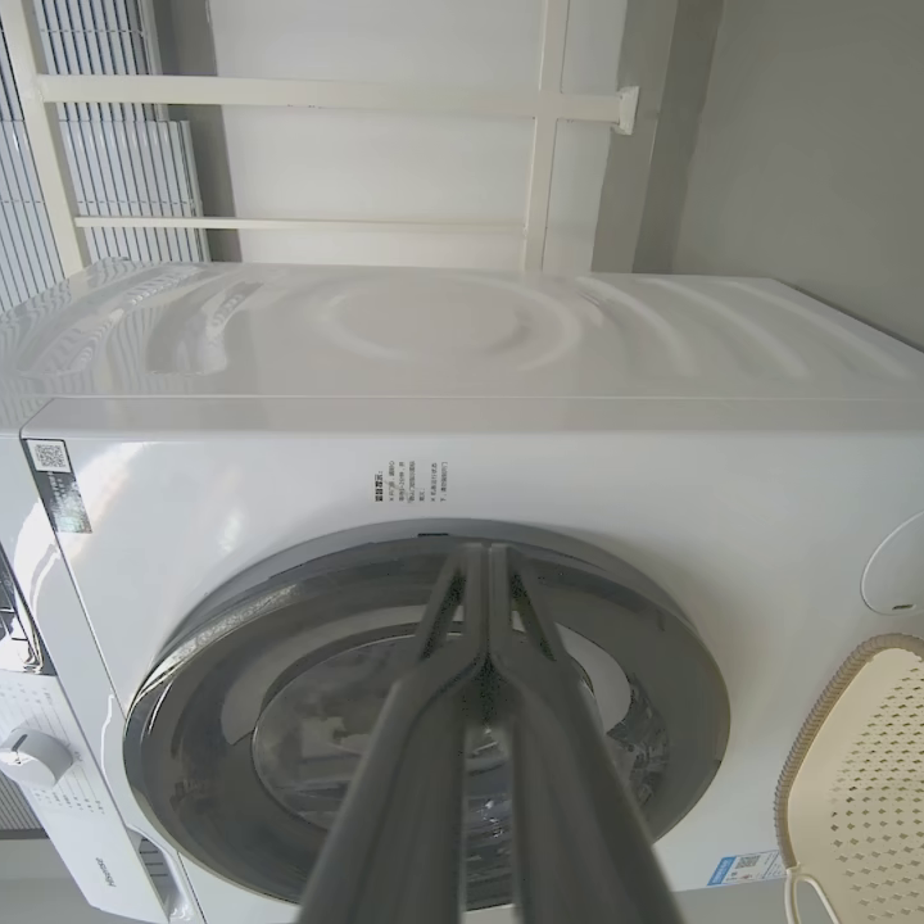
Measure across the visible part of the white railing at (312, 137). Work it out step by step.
True size ≈ 89.6 cm
Endpoints: (28, 137), (555, 137)
Apparent size = 555 − 28 = 527 px
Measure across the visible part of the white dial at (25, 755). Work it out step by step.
True size ≈ 5.5 cm
Endpoints: (1, 743), (63, 774)
Apparent size = √((63 − 1)² + (774 − 743)²) = 69 px
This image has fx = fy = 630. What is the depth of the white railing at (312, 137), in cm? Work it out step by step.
Distance = focal length × true size ÷ apparent size = 630 × 89.6 ÷ 527 = 107.1 cm
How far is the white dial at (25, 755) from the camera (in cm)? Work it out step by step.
Distance = focal length × true size ÷ apparent size = 630 × 5.5 ÷ 69 = 50.2 cm
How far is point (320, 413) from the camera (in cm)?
40.6
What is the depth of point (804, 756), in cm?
57.0
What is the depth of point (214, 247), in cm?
126.8
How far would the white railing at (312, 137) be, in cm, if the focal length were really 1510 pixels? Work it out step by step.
Distance = focal length × true size ÷ apparent size = 1510 × 89.6 ÷ 527 = 256.7 cm
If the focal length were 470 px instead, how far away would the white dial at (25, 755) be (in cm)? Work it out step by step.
Distance = focal length × true size ÷ apparent size = 470 × 5.5 ÷ 69 = 37.5 cm
